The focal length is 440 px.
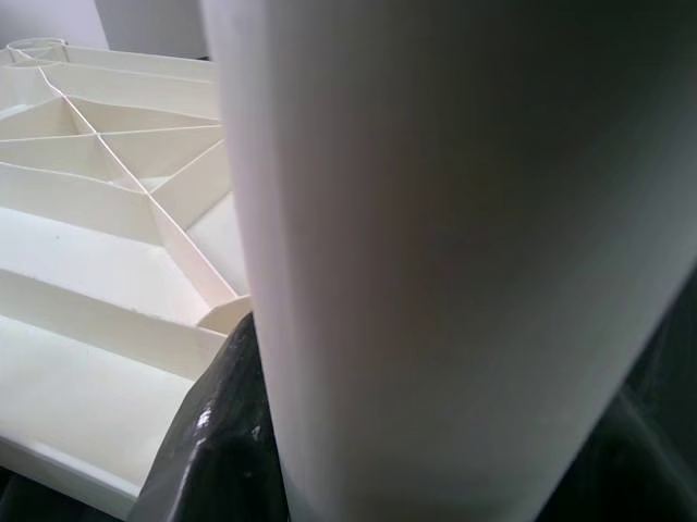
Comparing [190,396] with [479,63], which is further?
[190,396]

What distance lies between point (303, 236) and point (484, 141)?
0.023 m

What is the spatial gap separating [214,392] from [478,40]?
54mm

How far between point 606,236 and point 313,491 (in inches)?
1.96

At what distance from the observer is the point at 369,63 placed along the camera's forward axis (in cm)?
4.2

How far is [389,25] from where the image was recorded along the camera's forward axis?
0.132ft

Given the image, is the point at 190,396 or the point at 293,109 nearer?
the point at 293,109

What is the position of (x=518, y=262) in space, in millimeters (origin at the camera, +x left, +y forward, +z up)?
(-19, 49, -1)

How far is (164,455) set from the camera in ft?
0.200

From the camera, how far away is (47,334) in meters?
0.182

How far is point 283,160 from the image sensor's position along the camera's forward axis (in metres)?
0.050

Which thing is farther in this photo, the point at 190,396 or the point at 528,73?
the point at 190,396

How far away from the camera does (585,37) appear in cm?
3.9

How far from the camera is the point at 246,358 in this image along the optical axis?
65 mm

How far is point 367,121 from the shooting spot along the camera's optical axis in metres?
0.044

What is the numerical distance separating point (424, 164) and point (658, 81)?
23 millimetres

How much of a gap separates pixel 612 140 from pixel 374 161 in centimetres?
2.4

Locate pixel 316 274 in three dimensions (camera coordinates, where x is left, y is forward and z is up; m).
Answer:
(0.004, 0.053, -0.002)

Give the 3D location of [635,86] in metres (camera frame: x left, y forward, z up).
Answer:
(-0.027, 0.041, 0.016)

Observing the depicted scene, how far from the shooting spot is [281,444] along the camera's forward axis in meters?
0.060
